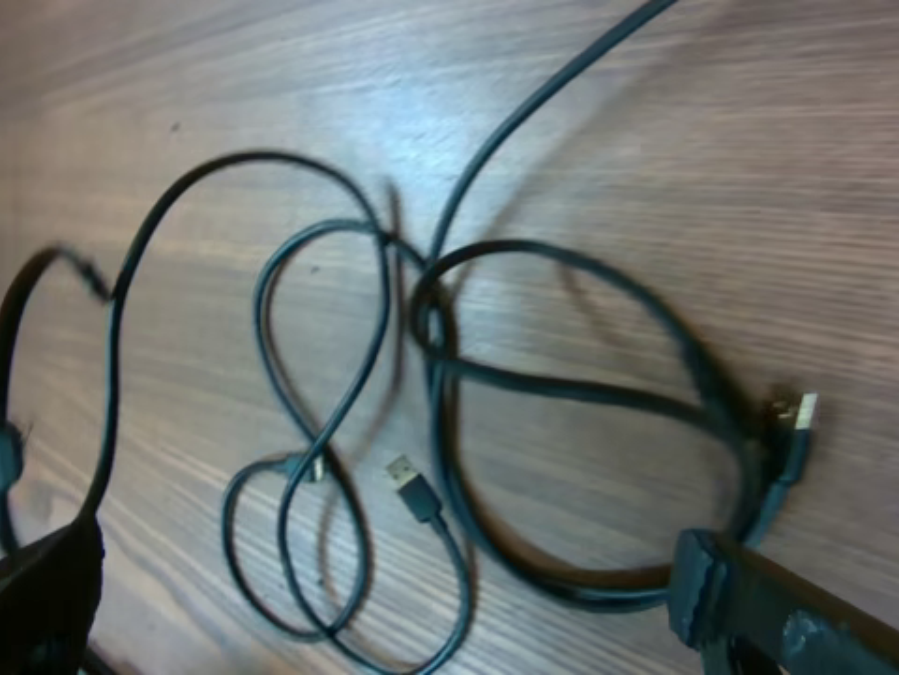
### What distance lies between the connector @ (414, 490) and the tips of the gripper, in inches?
~8.3 in.

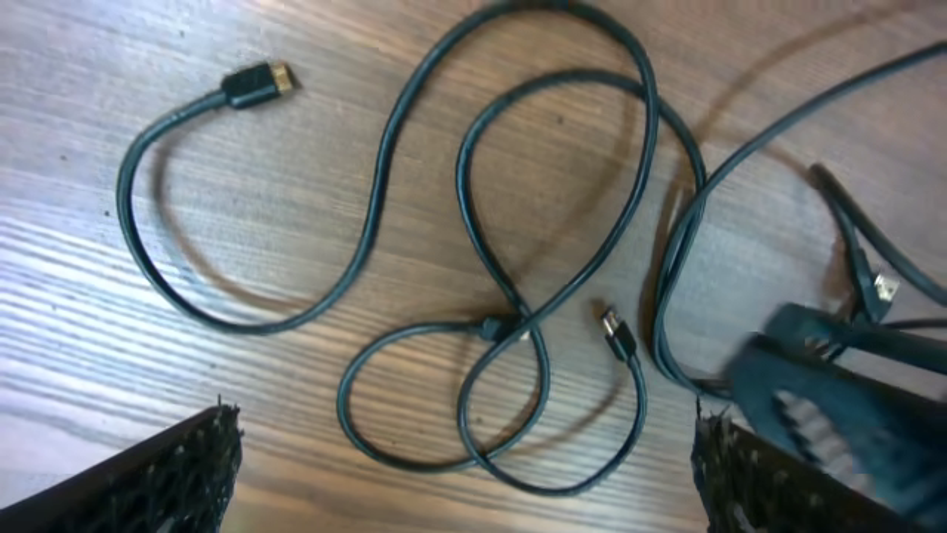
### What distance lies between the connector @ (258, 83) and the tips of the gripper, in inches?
~6.9 in.

